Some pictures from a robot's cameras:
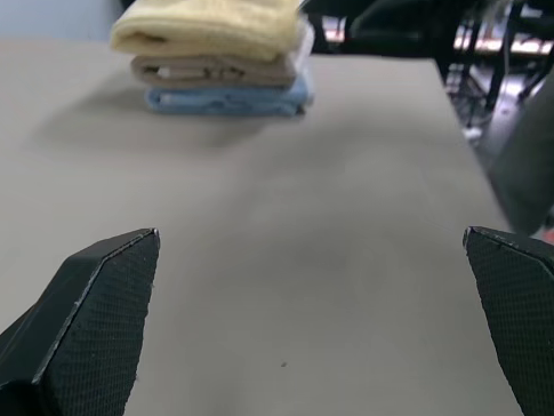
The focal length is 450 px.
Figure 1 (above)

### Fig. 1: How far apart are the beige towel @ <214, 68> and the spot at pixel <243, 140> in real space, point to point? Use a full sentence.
The Euclidean distance from the beige towel @ <214, 68> to the spot at pixel <243, 140> measures 0.079 m.

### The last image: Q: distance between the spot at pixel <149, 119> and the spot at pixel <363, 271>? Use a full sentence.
The vector from the spot at pixel <149, 119> to the spot at pixel <363, 271> has a length of 0.292 m.

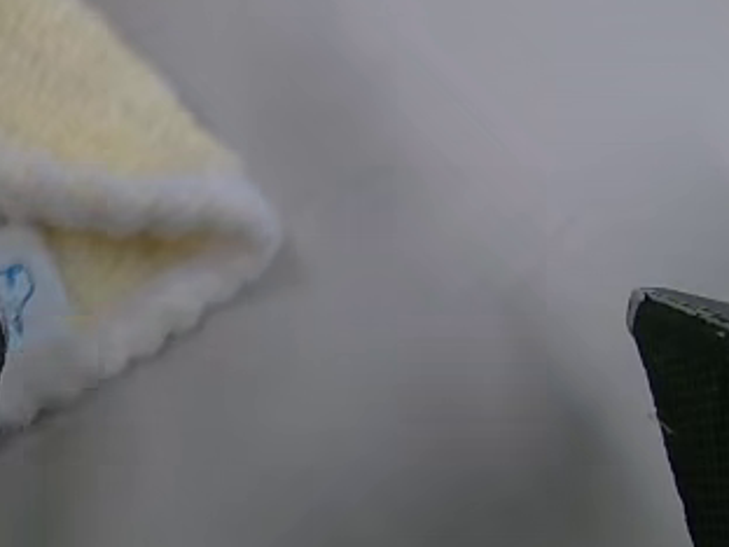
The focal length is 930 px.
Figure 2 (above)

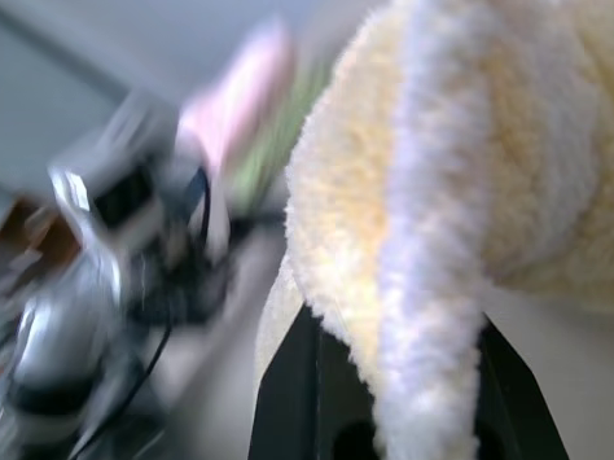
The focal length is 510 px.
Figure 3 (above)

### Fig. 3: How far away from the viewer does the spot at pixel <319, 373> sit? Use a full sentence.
The camera sees the spot at pixel <319, 373> at a depth of 0.063 m.

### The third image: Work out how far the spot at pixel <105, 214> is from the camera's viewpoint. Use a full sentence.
The camera sees the spot at pixel <105, 214> at a depth of 0.291 m.

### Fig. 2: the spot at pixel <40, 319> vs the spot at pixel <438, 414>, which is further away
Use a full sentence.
Of the spot at pixel <40, 319> and the spot at pixel <438, 414>, the one with the larger depth is the spot at pixel <438, 414>.

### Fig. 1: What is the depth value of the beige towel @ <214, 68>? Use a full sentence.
The camera sees the beige towel @ <214, 68> at a depth of 0.430 m.

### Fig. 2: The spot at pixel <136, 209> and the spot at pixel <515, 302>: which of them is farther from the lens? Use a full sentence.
Of the two, the spot at pixel <136, 209> and the spot at pixel <515, 302>, the farther is the spot at pixel <515, 302>.

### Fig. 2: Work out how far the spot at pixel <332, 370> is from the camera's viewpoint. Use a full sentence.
In camera coordinates, the spot at pixel <332, 370> has a depth of 0.137 m.

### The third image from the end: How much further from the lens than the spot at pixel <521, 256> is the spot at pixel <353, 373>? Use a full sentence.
The spot at pixel <353, 373> is farther from the camera than the spot at pixel <521, 256> by 0.118 m.

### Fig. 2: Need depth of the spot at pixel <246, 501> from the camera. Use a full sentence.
Looking through the camera, the spot at pixel <246, 501> is about 0.127 m away.

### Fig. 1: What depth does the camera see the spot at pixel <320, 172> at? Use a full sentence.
Relative to the camera, the spot at pixel <320, 172> sits at a depth of 0.363 m.

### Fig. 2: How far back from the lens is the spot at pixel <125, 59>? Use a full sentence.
From the look of it, the spot at pixel <125, 59> is 0.135 m from the camera.

